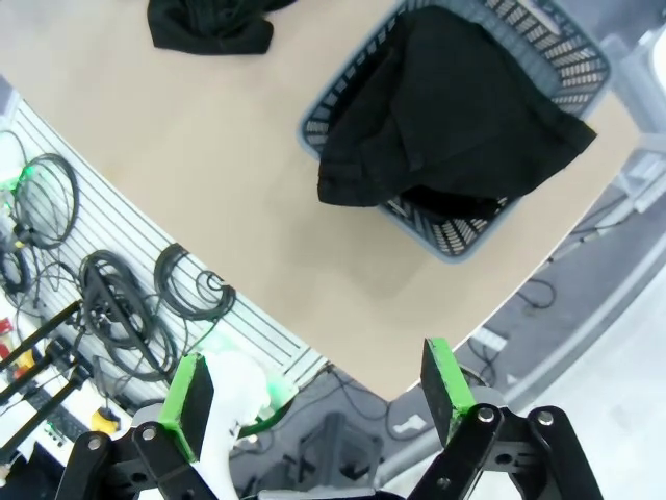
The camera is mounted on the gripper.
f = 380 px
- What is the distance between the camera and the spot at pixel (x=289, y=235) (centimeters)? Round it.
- I'd say 53 centimeters.
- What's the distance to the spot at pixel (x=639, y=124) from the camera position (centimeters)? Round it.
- About 110 centimeters.
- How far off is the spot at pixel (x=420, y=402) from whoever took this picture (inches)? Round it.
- Close to 67 inches.
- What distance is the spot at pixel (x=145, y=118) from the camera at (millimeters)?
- Maybe 503 millimeters.
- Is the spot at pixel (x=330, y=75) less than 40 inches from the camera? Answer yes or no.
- Yes.
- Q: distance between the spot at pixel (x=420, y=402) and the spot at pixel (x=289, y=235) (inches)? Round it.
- About 57 inches apart.
